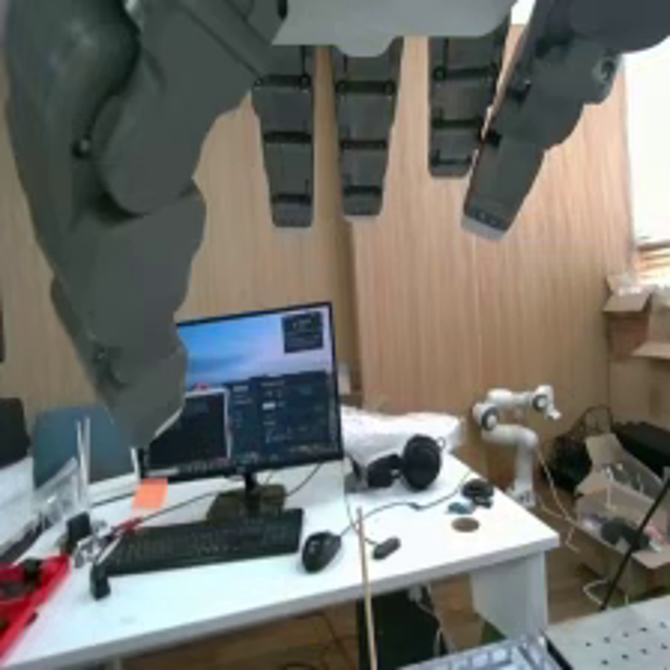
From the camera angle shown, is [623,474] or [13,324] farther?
[13,324]

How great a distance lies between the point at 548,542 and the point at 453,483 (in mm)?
311

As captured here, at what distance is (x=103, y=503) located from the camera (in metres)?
1.262

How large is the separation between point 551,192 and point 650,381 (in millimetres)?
1149

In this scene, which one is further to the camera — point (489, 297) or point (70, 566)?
point (489, 297)

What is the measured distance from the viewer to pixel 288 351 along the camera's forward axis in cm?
112.0

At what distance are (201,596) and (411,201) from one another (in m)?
2.301

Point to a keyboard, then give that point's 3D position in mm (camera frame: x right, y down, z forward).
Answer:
(210, 542), at (-290, 356, 921)

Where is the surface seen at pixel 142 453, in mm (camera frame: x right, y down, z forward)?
(-530, 242, 1095)

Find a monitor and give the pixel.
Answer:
[285, 396]

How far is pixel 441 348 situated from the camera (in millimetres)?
2752

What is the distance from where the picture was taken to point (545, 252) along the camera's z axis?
290.8cm

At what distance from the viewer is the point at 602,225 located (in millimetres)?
2989

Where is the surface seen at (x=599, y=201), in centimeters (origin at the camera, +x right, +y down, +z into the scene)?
(190.9, -73.0, 298.3)

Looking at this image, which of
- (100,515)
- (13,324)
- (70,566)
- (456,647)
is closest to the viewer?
(70,566)

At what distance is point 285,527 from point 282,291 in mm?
1972

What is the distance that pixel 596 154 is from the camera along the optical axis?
2.978 meters

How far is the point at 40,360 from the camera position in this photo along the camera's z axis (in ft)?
8.587

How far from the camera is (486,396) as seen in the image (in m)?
2.807
